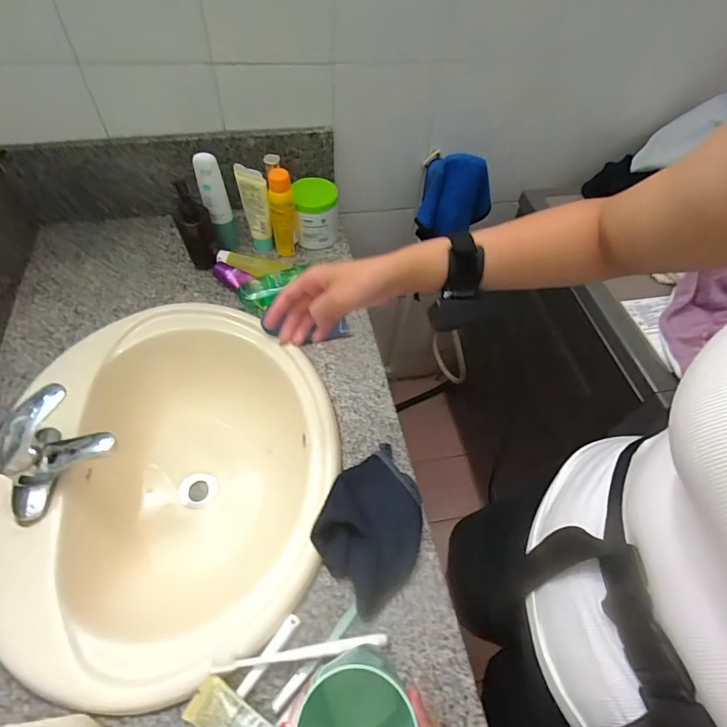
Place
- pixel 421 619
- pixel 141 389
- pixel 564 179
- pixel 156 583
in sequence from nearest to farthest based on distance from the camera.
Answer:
pixel 421 619 → pixel 156 583 → pixel 141 389 → pixel 564 179

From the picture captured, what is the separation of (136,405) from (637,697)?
68.5cm

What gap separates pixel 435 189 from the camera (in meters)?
0.853

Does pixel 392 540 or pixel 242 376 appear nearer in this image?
pixel 392 540

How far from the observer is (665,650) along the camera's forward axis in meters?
0.277

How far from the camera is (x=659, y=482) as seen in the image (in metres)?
0.308

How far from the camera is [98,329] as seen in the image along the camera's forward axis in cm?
70.2

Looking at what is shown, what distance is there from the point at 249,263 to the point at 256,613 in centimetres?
55.1

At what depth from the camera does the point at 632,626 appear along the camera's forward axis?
0.296 meters

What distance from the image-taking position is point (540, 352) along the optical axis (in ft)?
2.821

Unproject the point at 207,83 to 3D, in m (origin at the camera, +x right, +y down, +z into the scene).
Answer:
(-0.257, -0.462, 0.709)

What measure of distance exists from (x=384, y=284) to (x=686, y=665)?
0.367 metres

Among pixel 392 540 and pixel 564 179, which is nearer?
pixel 392 540

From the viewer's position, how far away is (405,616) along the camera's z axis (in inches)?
19.52

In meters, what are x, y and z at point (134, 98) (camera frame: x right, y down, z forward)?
(-0.390, -0.450, 0.730)

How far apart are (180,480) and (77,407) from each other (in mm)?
187

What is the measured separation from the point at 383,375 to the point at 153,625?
472 mm

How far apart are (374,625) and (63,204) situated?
34.83 inches

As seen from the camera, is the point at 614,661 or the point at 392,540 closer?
the point at 614,661

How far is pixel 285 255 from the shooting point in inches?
31.90

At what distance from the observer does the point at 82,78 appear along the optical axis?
2.162 feet

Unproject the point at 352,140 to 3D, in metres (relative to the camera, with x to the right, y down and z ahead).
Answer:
(-0.020, -0.420, 0.809)

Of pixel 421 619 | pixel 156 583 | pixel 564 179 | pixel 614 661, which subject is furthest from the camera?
pixel 564 179
